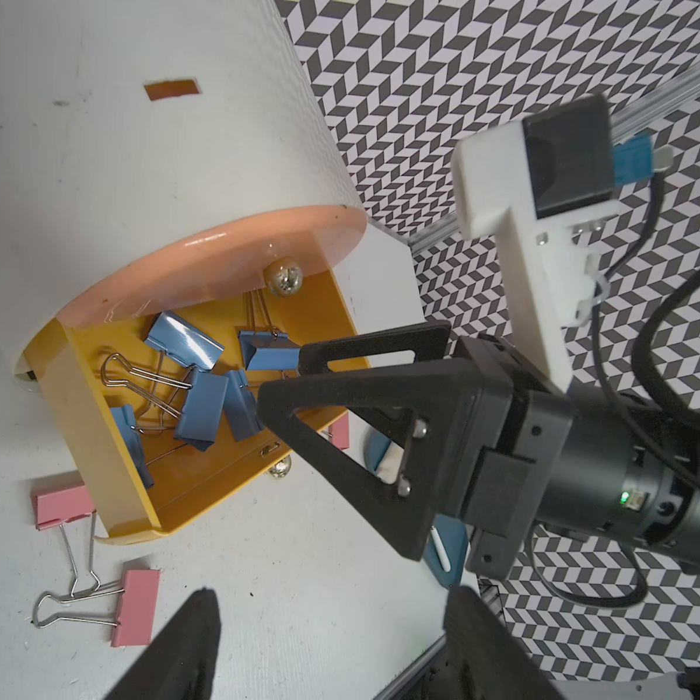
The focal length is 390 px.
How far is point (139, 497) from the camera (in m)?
0.199
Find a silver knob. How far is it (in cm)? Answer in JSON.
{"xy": [284, 278], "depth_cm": 23.1}
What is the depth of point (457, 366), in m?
0.135
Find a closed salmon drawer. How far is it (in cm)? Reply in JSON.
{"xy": [205, 268], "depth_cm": 18.5}
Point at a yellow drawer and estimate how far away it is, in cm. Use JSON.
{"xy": [77, 424], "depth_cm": 21.4}
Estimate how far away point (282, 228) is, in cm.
18.9
